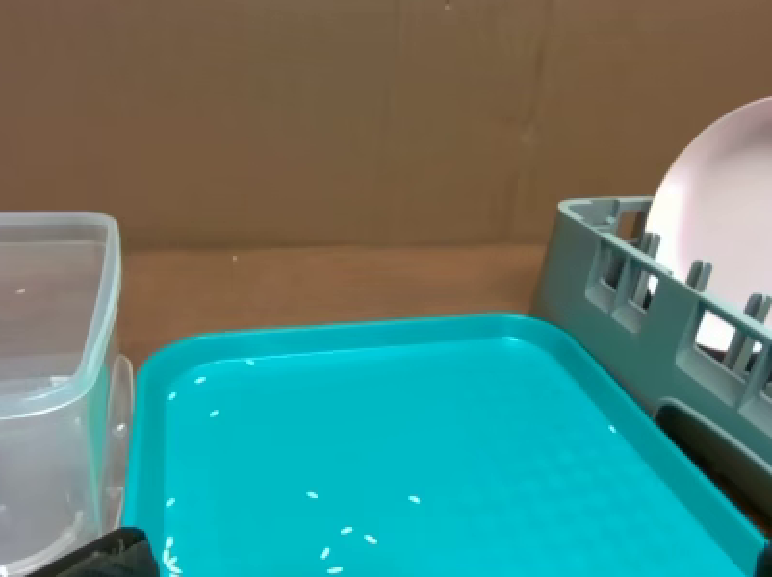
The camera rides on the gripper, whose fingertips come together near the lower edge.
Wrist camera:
Operator: Does the teal tray at [445, 435] lie closer than 20 cm to the tips of the claw?
Robot: nope
